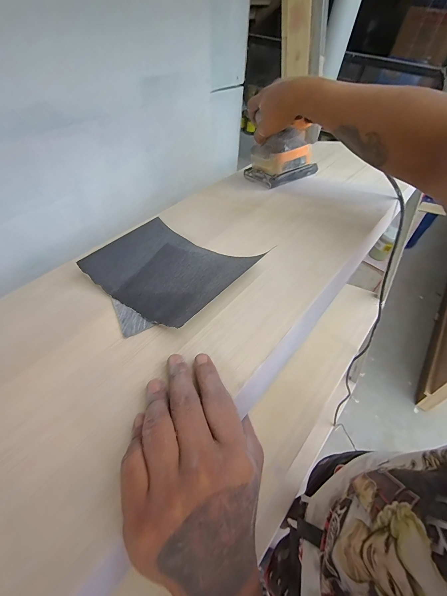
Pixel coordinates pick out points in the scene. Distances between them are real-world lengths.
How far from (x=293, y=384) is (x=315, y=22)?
2.639 feet

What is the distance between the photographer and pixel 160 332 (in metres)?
0.273

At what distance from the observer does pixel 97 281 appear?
34.0cm

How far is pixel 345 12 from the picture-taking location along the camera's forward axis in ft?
5.647

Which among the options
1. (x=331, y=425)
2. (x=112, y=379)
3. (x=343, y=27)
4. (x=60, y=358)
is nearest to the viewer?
(x=112, y=379)

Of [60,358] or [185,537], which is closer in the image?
[185,537]

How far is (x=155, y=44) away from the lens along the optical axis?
1.584 ft

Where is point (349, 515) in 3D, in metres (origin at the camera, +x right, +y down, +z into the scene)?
(0.162, 0.281, 0.344)

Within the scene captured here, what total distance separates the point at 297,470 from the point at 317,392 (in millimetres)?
452

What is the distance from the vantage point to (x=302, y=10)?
55.2 cm

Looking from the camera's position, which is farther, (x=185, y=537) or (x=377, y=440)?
(x=377, y=440)

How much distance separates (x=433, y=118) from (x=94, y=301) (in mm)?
414

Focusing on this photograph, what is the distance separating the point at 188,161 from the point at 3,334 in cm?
53.6

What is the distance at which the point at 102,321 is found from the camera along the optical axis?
0.986ft

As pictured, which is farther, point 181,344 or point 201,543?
point 181,344

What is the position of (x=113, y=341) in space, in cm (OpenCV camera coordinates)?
(-11.5, 4.5, 27.6)

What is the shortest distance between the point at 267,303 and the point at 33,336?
265 mm

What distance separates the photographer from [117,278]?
33.9cm

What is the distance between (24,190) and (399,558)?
0.656 metres

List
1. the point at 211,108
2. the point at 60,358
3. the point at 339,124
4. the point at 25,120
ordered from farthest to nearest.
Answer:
the point at 211,108 → the point at 25,120 → the point at 339,124 → the point at 60,358

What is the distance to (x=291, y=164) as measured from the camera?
510 millimetres

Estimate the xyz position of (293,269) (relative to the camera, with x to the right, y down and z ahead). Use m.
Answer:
(0.084, -0.034, 0.320)

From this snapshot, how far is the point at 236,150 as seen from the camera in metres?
0.766
